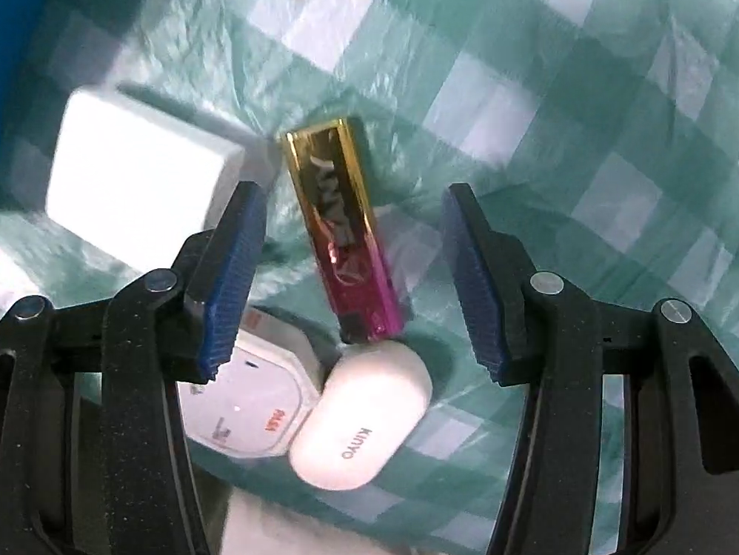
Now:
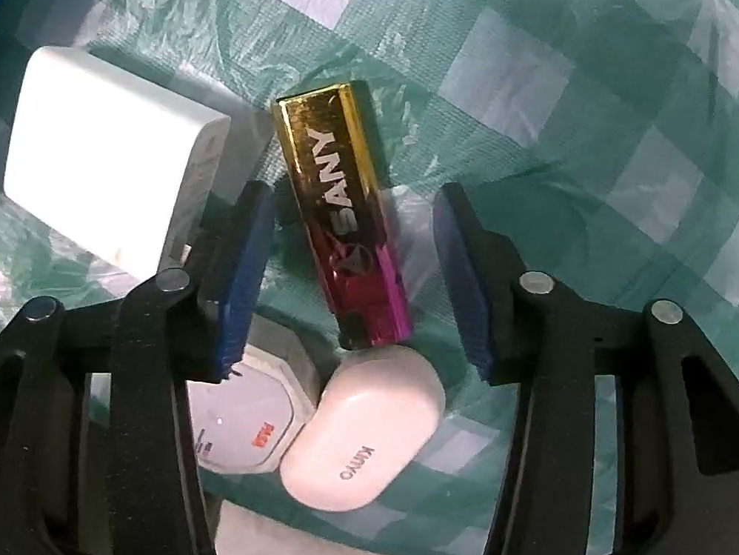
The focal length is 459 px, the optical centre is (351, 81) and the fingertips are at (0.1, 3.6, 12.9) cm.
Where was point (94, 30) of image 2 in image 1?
[123, 70]
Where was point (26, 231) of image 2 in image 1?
[59, 246]
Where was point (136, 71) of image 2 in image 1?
[162, 108]
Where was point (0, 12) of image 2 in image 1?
[30, 51]
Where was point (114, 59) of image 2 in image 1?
[142, 98]
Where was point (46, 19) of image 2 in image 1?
[76, 60]
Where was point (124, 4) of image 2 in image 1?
[149, 49]
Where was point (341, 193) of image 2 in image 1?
[340, 211]
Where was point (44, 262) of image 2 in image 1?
[76, 274]
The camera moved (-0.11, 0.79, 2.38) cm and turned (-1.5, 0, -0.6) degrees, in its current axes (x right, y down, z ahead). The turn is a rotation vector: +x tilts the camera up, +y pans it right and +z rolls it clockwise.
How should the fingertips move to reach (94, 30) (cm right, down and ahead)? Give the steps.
Same point in image 1: (123, 70)
Lens distortion: too large to triangulate
Depth: about 13.5 cm
Right of the camera: about -8.6 cm
Down from the camera: about -1.7 cm
Offset = (right, down, depth) - fingertips = (-8.6, -1.7, 13.5) - (0.1, 3.6, 12.9) = (-8.7, -5.3, 0.6) cm
Would closing now pinch that exact spot? no
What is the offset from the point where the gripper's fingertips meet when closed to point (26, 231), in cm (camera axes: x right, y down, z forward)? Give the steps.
Same point in image 1: (59, 246)
Lens distortion: too large to triangulate
Depth: about 13.7 cm
Right of the camera: about -12.5 cm
Down from the camera: about 5.8 cm
Offset = (right, down, depth) - fingertips = (-12.5, 5.8, 13.7) - (0.1, 3.6, 12.9) = (-12.6, 2.2, 0.8) cm
Would closing now pinch that exact spot? no
